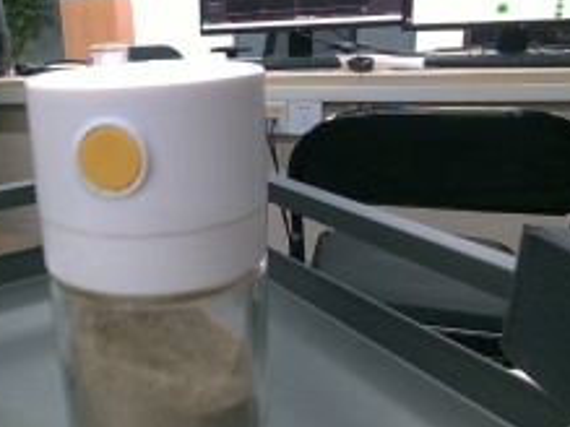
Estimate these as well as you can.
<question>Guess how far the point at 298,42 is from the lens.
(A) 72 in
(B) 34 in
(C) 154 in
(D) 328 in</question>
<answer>(A)</answer>
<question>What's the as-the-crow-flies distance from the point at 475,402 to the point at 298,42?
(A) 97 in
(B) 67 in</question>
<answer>(B)</answer>
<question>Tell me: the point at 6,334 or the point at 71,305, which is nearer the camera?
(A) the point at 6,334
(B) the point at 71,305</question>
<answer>(B)</answer>
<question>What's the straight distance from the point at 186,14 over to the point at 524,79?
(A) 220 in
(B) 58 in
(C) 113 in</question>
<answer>(C)</answer>
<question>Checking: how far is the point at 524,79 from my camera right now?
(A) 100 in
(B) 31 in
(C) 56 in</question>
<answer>(C)</answer>
